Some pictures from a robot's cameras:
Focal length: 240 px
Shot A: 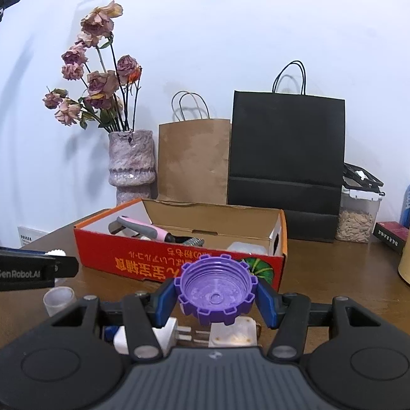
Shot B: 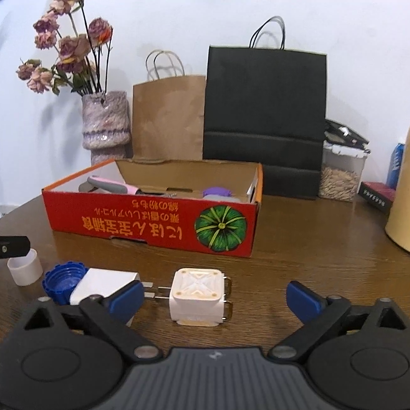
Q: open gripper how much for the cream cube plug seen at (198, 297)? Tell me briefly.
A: 44 mm or so.
